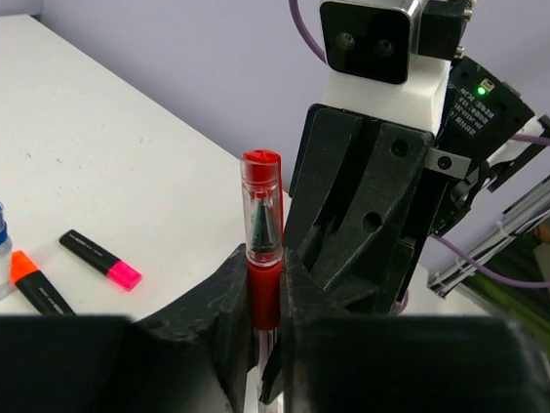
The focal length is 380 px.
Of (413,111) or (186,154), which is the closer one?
(413,111)

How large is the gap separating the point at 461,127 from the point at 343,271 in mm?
127

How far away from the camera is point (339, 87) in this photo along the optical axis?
0.195m

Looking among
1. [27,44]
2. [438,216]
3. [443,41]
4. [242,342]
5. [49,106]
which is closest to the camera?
[242,342]

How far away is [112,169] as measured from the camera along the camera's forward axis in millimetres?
589

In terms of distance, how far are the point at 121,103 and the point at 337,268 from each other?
0.674 metres

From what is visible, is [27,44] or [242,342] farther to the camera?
[27,44]

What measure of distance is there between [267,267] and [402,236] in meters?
0.097

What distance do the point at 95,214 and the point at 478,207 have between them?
0.642m

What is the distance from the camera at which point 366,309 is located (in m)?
0.179

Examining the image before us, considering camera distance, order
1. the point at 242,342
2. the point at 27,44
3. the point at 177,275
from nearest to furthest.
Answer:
the point at 242,342 → the point at 177,275 → the point at 27,44

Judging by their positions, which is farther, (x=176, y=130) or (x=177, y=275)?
(x=176, y=130)

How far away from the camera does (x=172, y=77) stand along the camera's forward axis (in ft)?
2.527

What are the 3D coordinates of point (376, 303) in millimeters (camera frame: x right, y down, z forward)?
(49, 47, 183)

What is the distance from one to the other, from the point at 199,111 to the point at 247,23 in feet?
0.660

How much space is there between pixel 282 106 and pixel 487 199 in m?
0.411

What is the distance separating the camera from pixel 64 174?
21.21 inches

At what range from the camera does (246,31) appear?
67.7cm

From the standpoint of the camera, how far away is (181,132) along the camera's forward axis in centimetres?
74.1

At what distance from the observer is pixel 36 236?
45.7 cm

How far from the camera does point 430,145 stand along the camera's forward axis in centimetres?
16.5

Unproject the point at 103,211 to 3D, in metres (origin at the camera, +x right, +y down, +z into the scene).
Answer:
(-0.235, 0.007, 0.528)

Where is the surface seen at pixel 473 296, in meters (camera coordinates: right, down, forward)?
(0.437, 0.198, 0.826)
